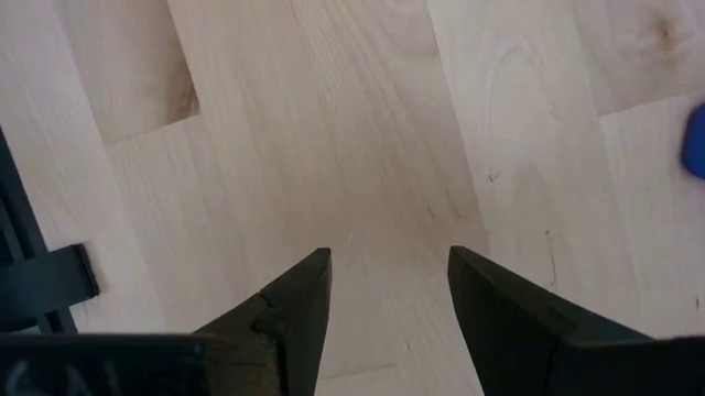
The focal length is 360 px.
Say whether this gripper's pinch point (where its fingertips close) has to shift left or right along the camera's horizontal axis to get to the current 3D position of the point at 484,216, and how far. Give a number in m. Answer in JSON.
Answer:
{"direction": "right", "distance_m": 0.038}

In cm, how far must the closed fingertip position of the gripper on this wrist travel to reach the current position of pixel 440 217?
3.5

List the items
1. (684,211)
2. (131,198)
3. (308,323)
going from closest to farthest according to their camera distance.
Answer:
1. (308,323)
2. (684,211)
3. (131,198)

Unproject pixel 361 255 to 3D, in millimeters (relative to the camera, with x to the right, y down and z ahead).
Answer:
(3, 22, 139)

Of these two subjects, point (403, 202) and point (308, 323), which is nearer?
point (308, 323)

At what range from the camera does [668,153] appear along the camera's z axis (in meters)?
0.122

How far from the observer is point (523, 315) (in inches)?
2.63

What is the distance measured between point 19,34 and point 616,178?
9.33 inches

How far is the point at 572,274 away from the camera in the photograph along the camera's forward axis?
0.131 m

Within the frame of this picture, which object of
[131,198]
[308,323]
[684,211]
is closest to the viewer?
[308,323]

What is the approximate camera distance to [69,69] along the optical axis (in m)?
0.144

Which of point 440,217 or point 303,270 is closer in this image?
point 303,270

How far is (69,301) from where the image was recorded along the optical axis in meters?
0.151

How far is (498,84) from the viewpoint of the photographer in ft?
0.411

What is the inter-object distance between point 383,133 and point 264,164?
0.156 ft

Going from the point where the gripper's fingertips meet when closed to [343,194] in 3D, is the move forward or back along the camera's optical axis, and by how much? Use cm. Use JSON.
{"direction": "forward", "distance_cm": 2.8}

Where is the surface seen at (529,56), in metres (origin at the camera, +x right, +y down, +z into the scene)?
(0.061, -0.050, 0.123)

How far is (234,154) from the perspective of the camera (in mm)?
140

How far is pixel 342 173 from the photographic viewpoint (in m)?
0.136

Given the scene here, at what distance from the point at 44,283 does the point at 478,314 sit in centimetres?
17.3

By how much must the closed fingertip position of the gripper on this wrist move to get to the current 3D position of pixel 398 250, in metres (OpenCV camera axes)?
(0.007, 0.001, 0.028)

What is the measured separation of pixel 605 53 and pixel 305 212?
11.9 centimetres

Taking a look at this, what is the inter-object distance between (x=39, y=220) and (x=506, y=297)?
0.188 m

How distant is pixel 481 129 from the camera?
12.8 cm

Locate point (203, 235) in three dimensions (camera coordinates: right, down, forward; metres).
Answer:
(-0.062, 0.015, 0.146)

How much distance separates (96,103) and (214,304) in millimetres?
95

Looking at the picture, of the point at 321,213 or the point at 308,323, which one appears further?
the point at 321,213
